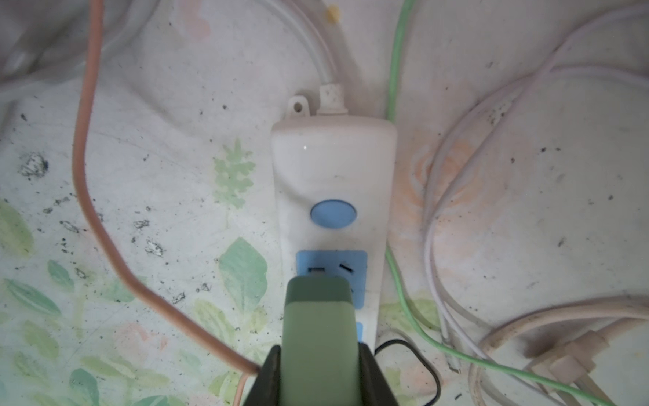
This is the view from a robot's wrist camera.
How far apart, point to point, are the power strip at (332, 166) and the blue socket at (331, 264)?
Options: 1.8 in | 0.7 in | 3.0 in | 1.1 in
1.8 in
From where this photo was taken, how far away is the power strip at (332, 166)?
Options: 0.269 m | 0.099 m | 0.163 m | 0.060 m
0.099 m
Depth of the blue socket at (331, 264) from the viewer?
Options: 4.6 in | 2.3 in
4.6 in
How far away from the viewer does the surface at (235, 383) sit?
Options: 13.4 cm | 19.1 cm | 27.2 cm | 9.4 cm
19.1 cm
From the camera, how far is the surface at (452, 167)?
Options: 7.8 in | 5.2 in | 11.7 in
5.2 in
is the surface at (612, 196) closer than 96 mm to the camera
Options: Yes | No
No
